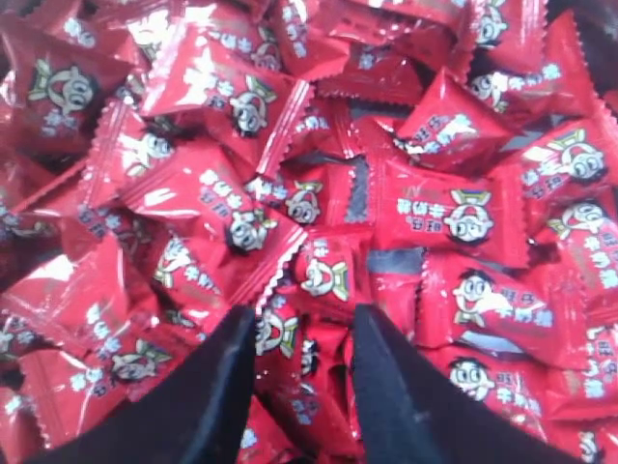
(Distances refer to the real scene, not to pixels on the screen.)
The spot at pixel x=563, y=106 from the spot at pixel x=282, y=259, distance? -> It's about 9.0 centimetres.
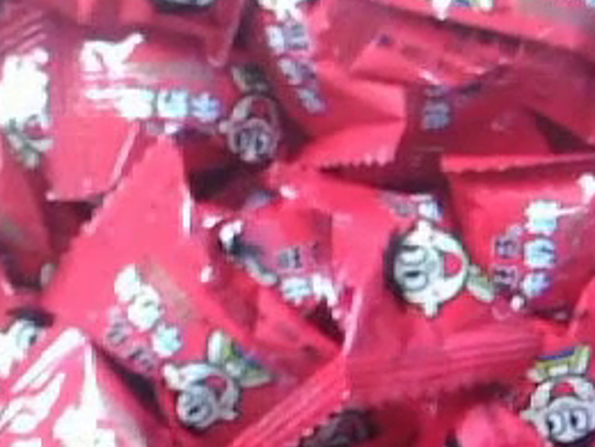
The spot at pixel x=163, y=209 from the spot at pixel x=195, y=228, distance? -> It's about 0.6 centimetres.
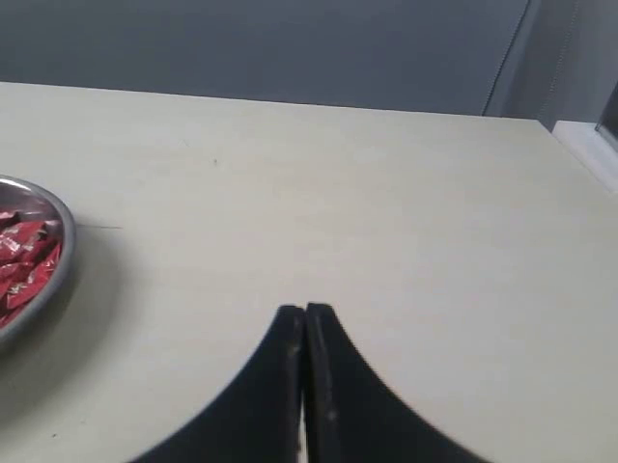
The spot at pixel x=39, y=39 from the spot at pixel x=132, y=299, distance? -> It's about 79.5 centimetres.
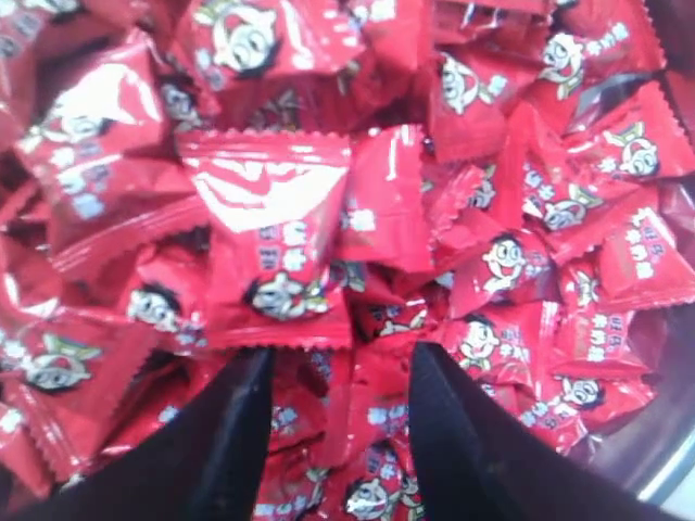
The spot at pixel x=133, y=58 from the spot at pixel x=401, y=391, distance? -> It's about 9.1 centimetres.
